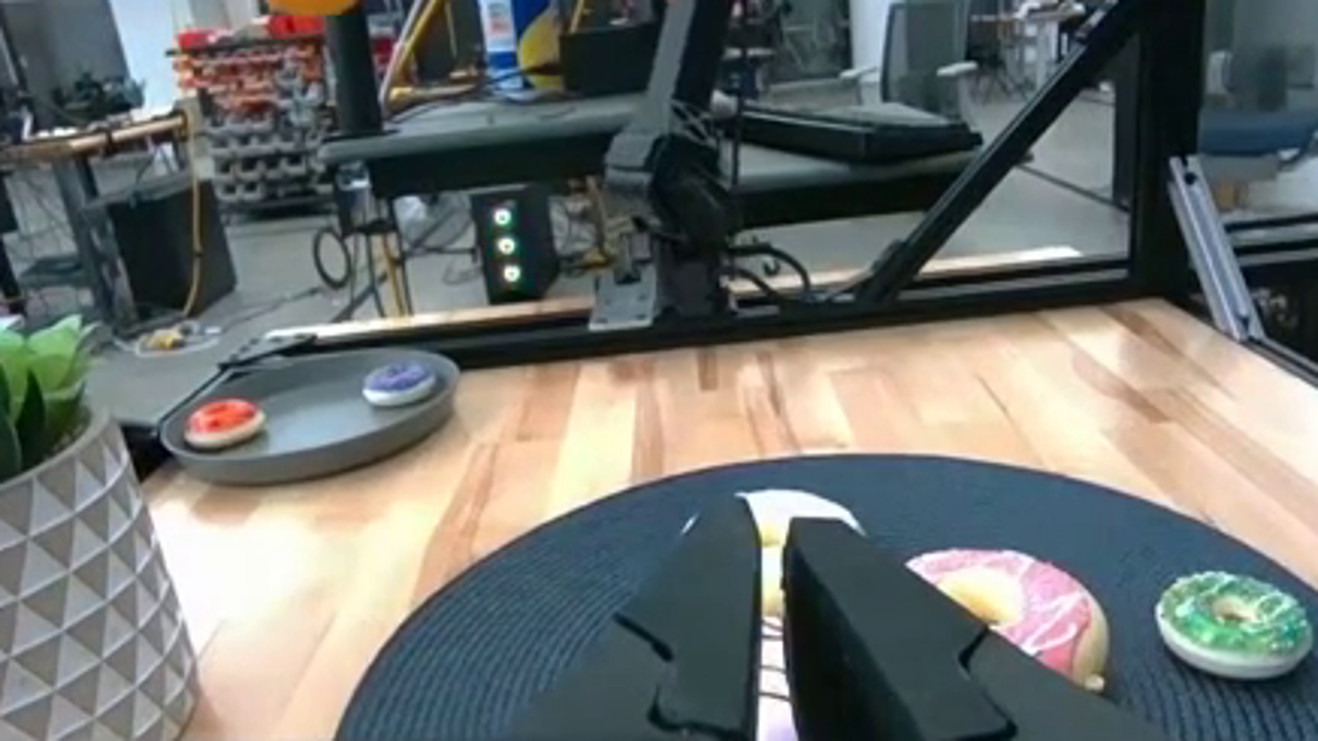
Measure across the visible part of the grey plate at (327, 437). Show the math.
Physical size ≈ 18.5 cm
Edges: (168, 447), (455, 386)
Size in the image = √((455 − 168)² + (447 − 386)²) = 293 px
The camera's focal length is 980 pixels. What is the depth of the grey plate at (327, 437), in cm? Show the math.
Depth = focal length × physical size ÷ size in the image = 980 × 18.5 ÷ 293 = 61.9 cm
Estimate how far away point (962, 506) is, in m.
0.492
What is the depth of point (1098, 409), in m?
0.591
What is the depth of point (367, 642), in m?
0.443
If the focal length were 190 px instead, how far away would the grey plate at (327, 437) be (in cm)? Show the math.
Depth = focal length × physical size ÷ size in the image = 190 × 18.5 ÷ 293 = 12.0 cm
